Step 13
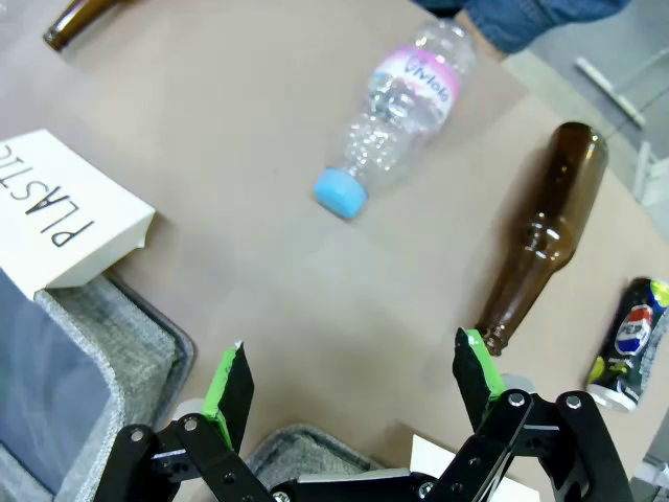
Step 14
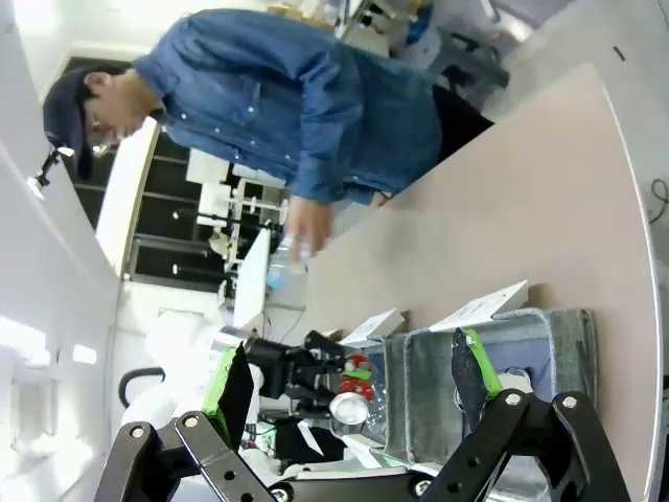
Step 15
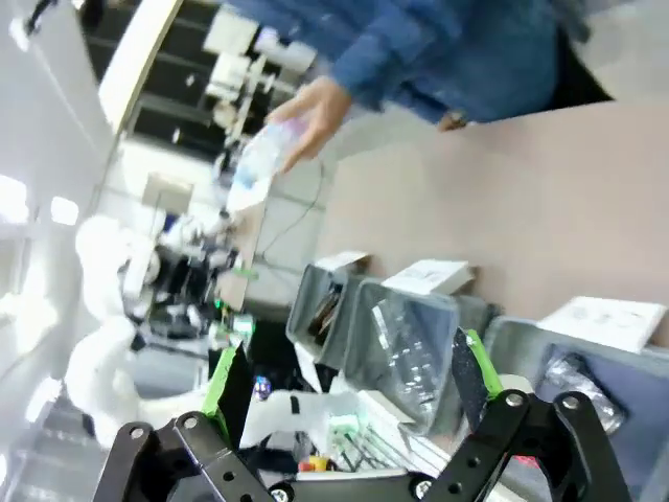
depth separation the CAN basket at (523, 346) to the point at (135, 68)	395 centimeters.
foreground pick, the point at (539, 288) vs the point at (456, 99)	The point at (539, 288).
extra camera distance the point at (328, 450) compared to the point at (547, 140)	49 centimeters.
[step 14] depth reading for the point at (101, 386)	439 centimeters.
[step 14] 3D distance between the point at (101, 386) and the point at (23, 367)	259 centimeters.
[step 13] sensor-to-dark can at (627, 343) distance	24 centimeters.
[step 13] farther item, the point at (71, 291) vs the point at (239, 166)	The point at (239, 166).
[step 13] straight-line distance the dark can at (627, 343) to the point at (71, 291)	39 centimeters.
